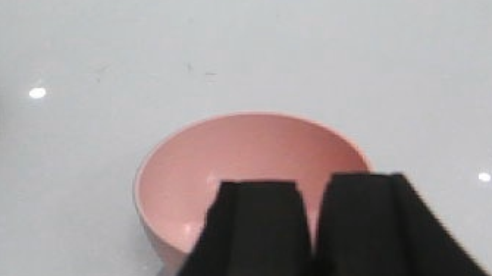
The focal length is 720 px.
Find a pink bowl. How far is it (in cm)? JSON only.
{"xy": [235, 146], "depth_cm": 44.6}
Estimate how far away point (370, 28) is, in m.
0.71
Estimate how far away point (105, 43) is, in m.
0.66
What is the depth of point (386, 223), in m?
0.10
